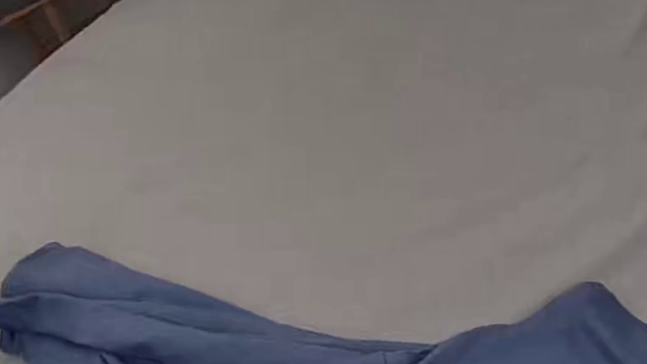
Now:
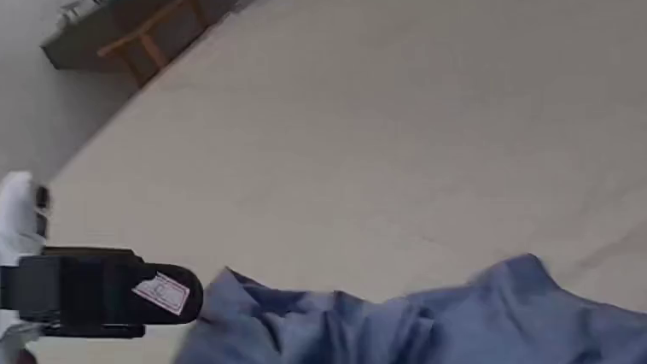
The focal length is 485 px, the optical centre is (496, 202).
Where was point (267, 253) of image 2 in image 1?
[147, 247]
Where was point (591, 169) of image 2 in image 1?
[482, 175]
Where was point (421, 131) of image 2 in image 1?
[311, 125]
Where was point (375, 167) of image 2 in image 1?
[262, 161]
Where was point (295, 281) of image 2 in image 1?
[173, 279]
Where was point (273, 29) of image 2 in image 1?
[176, 9]
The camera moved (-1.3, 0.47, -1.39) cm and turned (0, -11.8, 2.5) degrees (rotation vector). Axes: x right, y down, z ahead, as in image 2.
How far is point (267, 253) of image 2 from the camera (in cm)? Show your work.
In image 1: (147, 247)
Lens distortion: too large to triangulate
Depth by eye: about 48.0 cm
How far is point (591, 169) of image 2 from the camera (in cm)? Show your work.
In image 1: (482, 175)
Lens distortion: small
With the camera's turn undone = (482, 175) rotated by (0, 11.8, -2.5) degrees = (582, 173)
Disparity in x = 582 - 591 = -9 px, too small to triangulate
Depth by eye: about 44.5 cm
